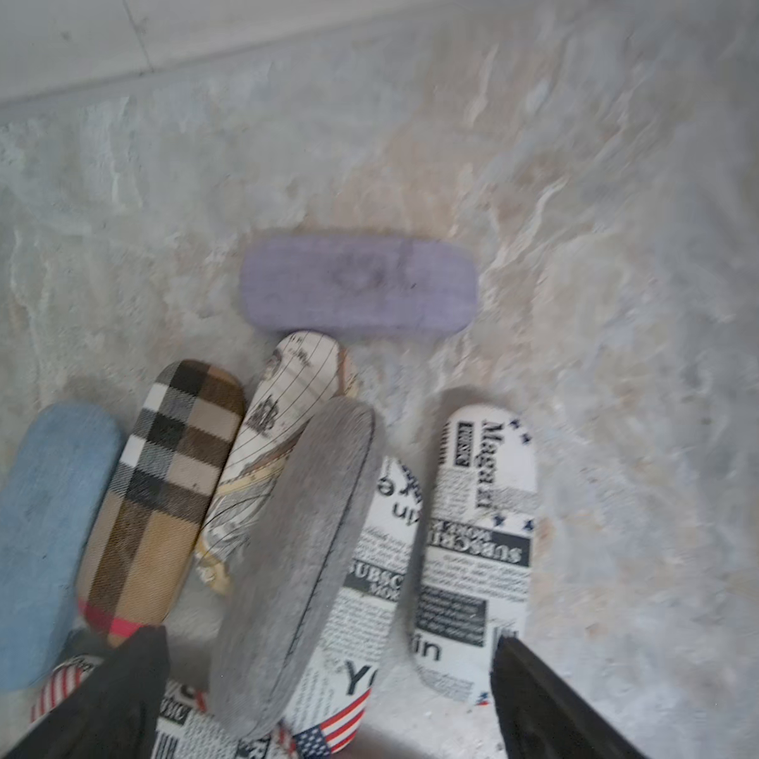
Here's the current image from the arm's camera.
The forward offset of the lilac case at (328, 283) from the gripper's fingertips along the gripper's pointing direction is 0.22 meters.
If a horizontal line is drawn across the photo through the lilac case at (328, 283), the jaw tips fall below it.
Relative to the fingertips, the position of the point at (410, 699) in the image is lower.
